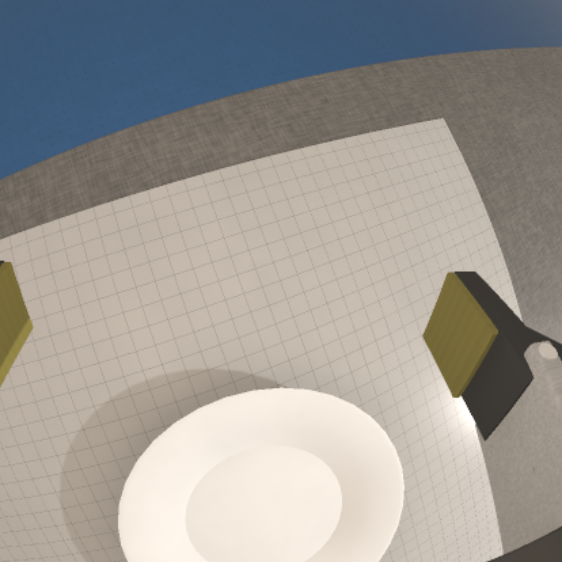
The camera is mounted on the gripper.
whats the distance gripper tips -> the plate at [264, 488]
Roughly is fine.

Roughly 165 millimetres

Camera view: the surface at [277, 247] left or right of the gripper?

Right

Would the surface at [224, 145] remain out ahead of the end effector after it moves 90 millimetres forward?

Yes

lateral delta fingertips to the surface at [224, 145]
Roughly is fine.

5 millimetres left

